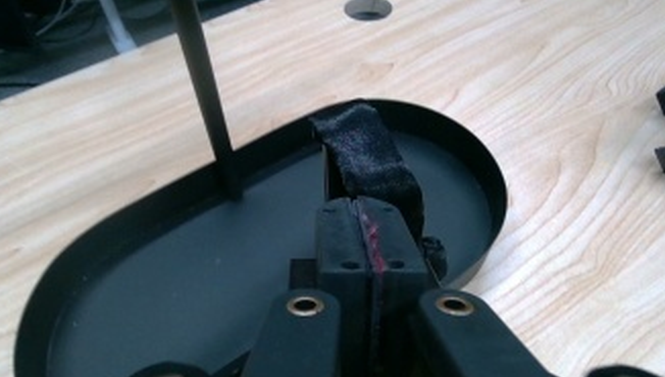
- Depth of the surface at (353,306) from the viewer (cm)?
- 8.0 cm
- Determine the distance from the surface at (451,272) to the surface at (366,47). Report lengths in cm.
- 24.1 cm
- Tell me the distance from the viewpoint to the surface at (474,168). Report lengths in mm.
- 313 mm
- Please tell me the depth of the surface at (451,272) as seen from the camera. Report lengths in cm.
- 26.7 cm
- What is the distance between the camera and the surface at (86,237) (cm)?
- 25.1 cm
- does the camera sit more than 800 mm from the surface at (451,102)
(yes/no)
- no
